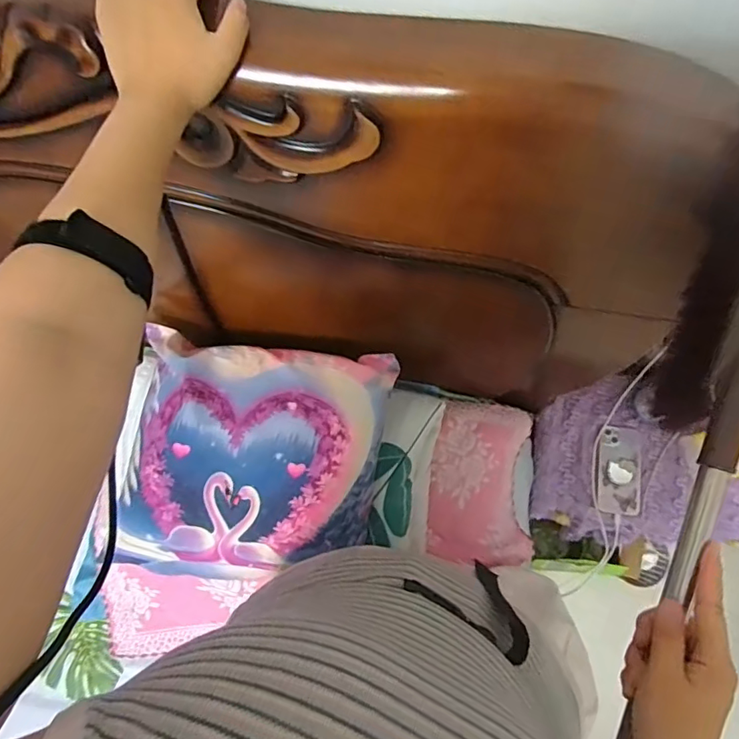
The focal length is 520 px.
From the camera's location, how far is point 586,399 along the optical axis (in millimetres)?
1009

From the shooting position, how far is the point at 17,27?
0.426 metres

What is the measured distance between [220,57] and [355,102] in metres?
0.110

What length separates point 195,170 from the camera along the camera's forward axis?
52.3 cm

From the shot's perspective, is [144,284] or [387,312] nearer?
[144,284]

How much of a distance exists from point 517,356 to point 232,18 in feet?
1.974

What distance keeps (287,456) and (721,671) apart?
47.6cm

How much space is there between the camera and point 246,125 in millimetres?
461

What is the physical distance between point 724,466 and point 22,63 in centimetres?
65.2

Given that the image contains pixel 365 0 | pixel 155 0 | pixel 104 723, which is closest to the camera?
pixel 104 723

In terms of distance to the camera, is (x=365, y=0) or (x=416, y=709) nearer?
(x=416, y=709)

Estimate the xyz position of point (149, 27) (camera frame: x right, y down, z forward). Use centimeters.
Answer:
(-16.3, -25.2, 40.4)

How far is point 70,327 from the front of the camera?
289 millimetres

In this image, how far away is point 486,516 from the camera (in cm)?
88.6

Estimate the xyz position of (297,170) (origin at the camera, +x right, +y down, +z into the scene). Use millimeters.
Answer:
(-67, -185, 501)

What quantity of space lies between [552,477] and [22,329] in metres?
0.899

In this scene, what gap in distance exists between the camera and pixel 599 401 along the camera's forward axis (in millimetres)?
999

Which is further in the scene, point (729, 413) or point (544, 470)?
point (544, 470)

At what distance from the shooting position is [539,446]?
991 mm

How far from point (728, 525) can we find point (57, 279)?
1.132m

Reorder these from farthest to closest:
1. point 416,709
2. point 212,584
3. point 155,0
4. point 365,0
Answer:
point 212,584
point 365,0
point 155,0
point 416,709

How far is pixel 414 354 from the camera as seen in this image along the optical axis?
2.773 feet

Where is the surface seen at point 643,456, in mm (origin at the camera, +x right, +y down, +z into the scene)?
(525, 166, 983)
